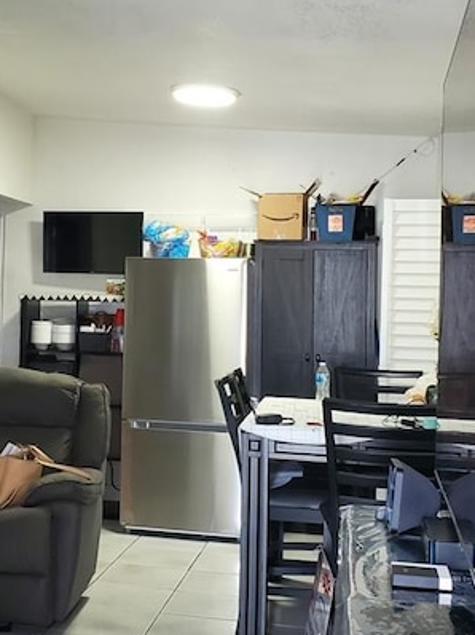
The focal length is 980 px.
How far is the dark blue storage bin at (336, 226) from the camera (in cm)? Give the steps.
Edges: (315, 223), (356, 223)
Actual size ~ 26.2 cm
Size in the image = 356 - 315 = 41 px
Depth = focal length * actual size / size in the image = 980 * 26.2 / 41 = 626.2 cm
